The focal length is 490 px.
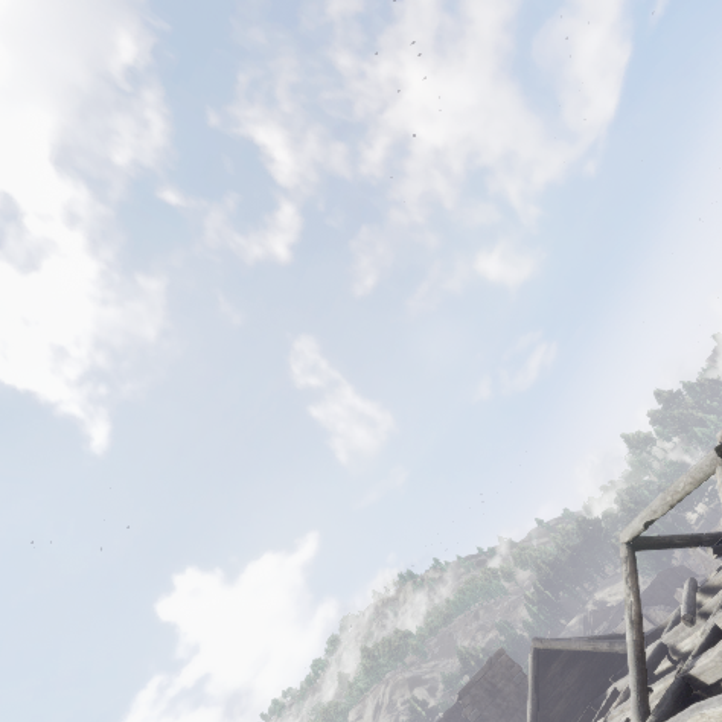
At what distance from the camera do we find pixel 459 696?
26.0 meters

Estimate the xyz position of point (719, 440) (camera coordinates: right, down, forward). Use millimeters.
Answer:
(13118, 2986, 16446)

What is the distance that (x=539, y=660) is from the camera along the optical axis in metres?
19.8

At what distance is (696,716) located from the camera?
829 cm

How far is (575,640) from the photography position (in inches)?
752

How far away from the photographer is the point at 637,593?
507 inches

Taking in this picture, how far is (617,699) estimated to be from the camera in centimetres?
1484

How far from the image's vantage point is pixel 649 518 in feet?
42.5

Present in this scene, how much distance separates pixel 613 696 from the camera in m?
16.5

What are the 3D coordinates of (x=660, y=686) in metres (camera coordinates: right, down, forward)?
(8.29, 8.99, 11.98)

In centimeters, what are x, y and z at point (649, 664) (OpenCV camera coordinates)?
(1043, 1096, 1573)

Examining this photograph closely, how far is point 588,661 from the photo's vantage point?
19761 millimetres
